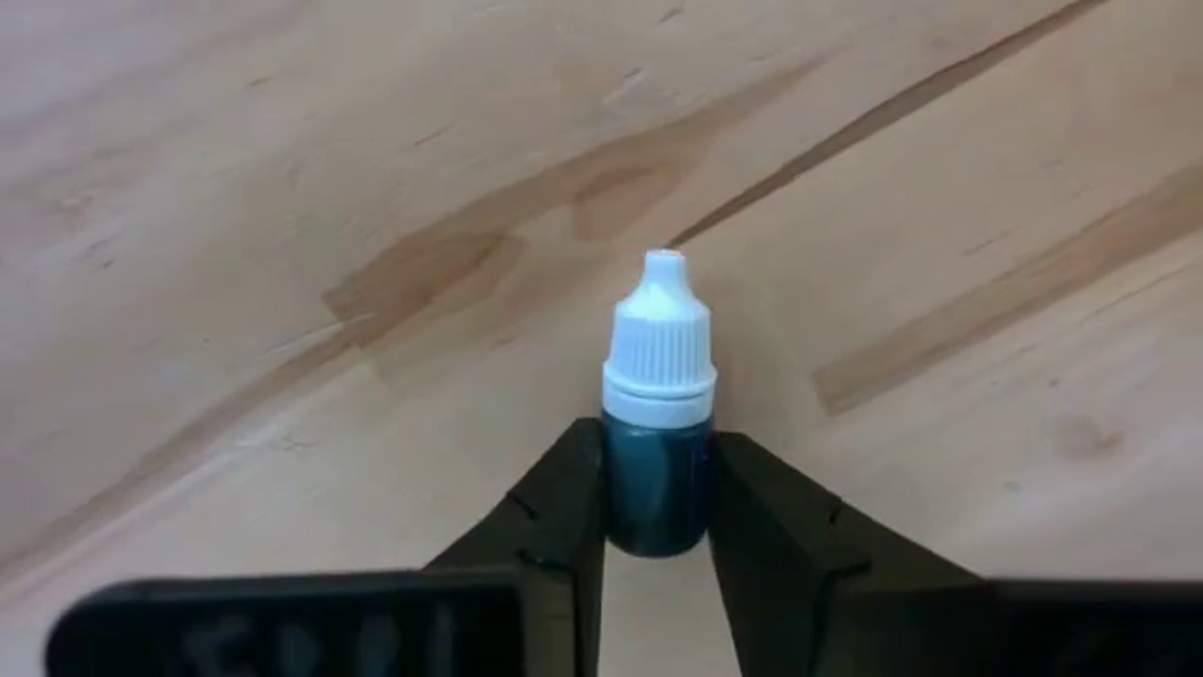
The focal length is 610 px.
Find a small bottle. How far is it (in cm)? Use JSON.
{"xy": [658, 375], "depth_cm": 9.1}
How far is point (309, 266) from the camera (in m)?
0.096
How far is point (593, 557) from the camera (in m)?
0.082
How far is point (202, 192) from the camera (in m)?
0.091
